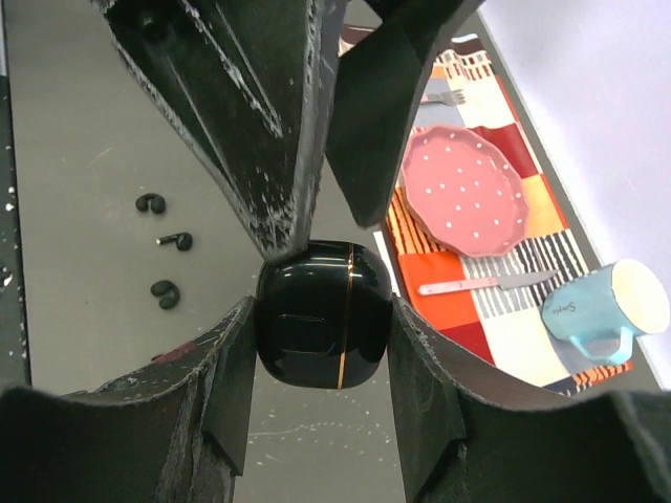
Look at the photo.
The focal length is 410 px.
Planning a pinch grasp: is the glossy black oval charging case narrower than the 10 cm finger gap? yes
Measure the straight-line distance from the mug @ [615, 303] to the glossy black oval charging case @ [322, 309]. That's roughly 42 cm.
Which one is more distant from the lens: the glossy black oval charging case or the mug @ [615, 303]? The mug.
